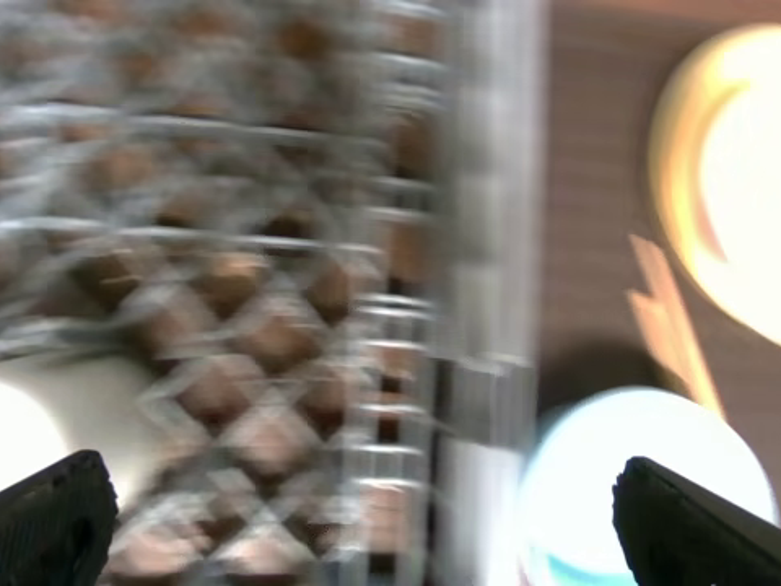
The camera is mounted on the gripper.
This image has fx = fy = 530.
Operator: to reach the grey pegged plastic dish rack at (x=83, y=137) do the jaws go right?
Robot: Nope.
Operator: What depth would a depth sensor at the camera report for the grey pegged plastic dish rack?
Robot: Approximately 253 millimeters.
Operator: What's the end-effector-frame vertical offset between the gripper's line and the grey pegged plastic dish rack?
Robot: 29 millimeters up.
